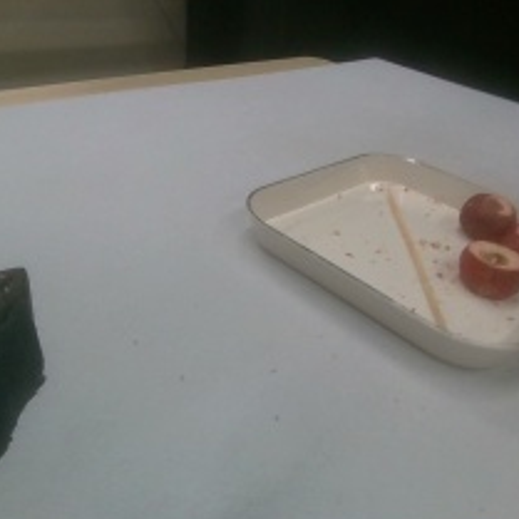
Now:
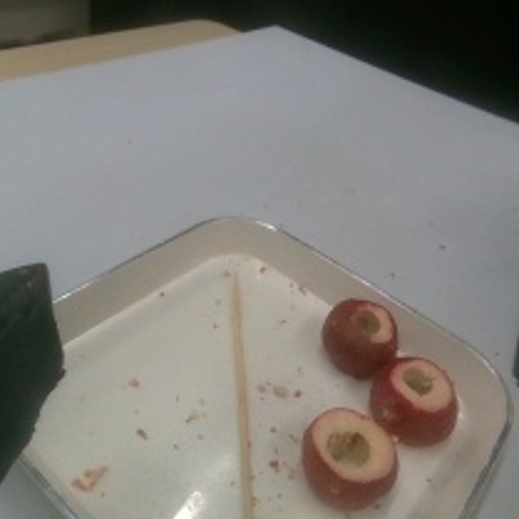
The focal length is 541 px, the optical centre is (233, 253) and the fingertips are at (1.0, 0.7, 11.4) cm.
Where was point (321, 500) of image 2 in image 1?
[475, 294]
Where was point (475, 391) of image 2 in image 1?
out of view
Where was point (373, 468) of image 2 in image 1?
[512, 266]
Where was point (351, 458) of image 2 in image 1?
[496, 261]
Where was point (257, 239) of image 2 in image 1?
[401, 169]
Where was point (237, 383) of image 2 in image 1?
[404, 239]
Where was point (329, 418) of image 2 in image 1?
[477, 244]
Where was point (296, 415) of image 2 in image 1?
[449, 256]
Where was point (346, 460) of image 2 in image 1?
[493, 261]
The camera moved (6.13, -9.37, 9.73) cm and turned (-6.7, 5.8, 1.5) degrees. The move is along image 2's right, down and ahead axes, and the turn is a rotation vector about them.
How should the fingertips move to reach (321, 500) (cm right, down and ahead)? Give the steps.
In image 1: (475, 294)
Lens distortion: small
With the camera's turn undone = (475, 294) rotated by (6.7, -5.8, -1.5) degrees = (412, 225)
Shift in y = 225 - 500 = -275 px
Pixels from centre = 225 - 253 = -28 px
Depth = (focal length · move down - pixels from centre · move ahead) / shift = (541 · (-9.37) - (-28) · 9.73) / (-275) = (-5069.17 - (-272.44)) / (-275) = -4796.73 / (-275) = 17.4 cm
Right of the camera = (x - centre x) · depth / focal length = (321 - 233) · 17.4 / 541 = 2.8 cm
Down from the camera = (y - centre y) · depth / focal length = (500 - 253) · 17.4 / 541 = 7.9 cm
From the fingertips = (right, down, depth) - fingertips = (2.8, 7.9, 17.4) - (1.0, 0.7, 11.4) = (1.8, 7.2, 6.0) cm
Would the fingertips close on that exact spot? no
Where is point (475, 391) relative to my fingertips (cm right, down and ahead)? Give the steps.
In image 1: out of view, so can't triangulate
Depth by eye ≈ 21.0 cm
Right of the camera = (x - centre x) · depth / focal length = (475 - 233) · 21.0 / 541 = 9.4 cm
Down from the camera = (y - centre y) · depth / focal length = (391 - 253) · 21.0 / 541 = 5.4 cm
From the fingertips = (right, down, depth) - fingertips = (9.4, 5.4, 21.0) - (1.0, 0.7, 11.4) = (8.4, 4.7, 9.6) cm
Would the fingertips close on that exact spot? no
